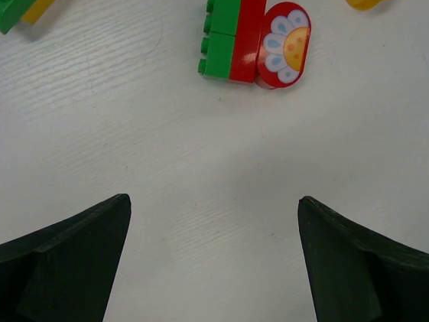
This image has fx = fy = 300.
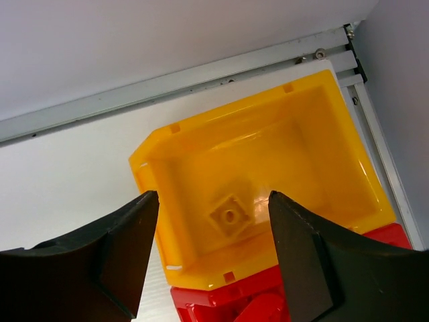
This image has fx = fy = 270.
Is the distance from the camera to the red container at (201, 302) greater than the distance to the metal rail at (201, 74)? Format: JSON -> {"answer": false}
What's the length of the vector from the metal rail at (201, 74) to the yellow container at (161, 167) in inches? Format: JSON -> {"answer_in": 4.8}
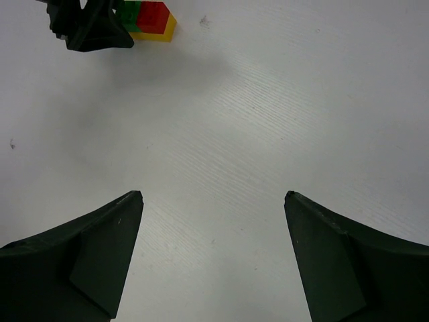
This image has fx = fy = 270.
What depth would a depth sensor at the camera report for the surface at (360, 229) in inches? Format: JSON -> {"answer_in": 3.5}
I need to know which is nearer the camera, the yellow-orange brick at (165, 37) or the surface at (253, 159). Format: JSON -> {"answer": "surface at (253, 159)"}
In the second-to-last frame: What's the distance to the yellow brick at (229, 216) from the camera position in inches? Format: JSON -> {"answer_in": 10.2}
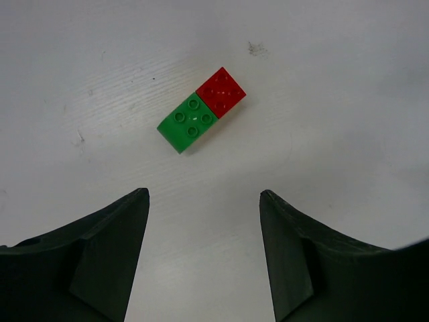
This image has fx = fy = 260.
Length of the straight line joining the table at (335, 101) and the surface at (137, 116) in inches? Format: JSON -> {"answer_in": 7.8}
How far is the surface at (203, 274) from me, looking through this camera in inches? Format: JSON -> {"answer_in": 10.9}
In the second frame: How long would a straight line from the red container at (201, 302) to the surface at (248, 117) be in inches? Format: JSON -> {"answer_in": 5.7}
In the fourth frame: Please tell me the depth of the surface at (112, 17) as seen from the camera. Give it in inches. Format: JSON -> {"answer_in": 9.7}
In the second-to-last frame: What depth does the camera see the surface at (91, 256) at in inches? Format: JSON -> {"answer_in": 3.6}
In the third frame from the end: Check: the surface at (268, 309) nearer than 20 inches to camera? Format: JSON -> {"answer": true}
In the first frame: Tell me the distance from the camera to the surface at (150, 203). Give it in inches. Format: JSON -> {"answer_in": 10.8}
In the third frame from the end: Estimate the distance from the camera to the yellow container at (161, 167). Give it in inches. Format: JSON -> {"answer_in": 9.4}
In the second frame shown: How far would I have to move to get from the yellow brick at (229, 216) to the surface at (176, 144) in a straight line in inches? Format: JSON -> {"answer_in": 3.6}
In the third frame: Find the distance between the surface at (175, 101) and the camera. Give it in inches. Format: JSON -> {"answer_in": 13.3}
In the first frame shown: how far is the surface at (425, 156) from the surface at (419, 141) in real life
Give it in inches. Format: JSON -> {"answer_in": 0.7}
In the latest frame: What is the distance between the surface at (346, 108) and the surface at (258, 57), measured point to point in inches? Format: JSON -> {"answer_in": 4.0}
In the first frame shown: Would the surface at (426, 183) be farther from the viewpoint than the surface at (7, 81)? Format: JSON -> {"answer": true}
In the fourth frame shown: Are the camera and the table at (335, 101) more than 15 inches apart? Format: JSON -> {"answer": false}
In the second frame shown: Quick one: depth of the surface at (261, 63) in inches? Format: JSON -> {"answer_in": 11.7}
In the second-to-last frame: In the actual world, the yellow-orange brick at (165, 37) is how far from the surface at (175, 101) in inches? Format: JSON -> {"answer_in": 3.4}
